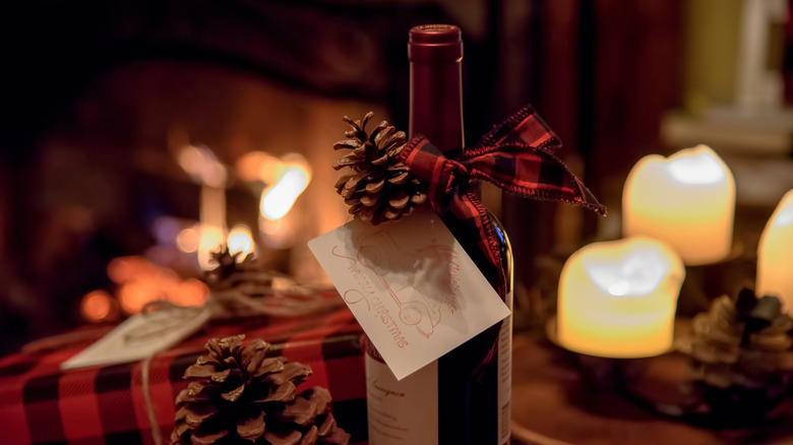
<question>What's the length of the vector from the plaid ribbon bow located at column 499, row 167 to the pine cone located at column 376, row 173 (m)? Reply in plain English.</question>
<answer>roughly 0.071 m</answer>
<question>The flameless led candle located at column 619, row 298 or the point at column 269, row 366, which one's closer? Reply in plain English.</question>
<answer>The point at column 269, row 366 is in front.</answer>
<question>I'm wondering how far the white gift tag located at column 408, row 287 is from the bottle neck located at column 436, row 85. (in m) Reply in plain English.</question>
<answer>Just about 0.109 m.</answer>
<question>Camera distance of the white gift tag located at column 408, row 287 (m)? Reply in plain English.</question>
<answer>Looks like 0.625 m.</answer>
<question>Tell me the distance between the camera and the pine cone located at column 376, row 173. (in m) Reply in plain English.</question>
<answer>Depth: 0.610 m.</answer>
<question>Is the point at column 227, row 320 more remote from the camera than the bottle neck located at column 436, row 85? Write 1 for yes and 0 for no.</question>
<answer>1</answer>
